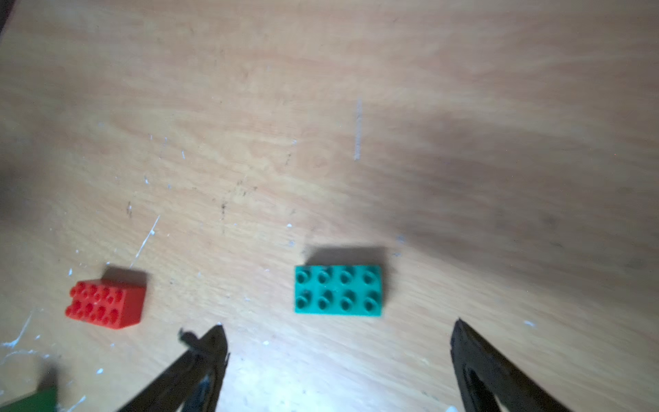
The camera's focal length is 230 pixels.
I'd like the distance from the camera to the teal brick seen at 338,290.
about 16.0 cm
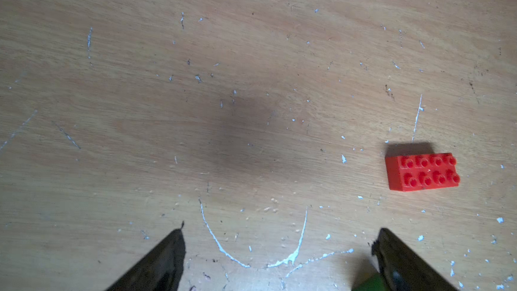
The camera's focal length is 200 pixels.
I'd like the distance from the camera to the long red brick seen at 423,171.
about 19.8 cm
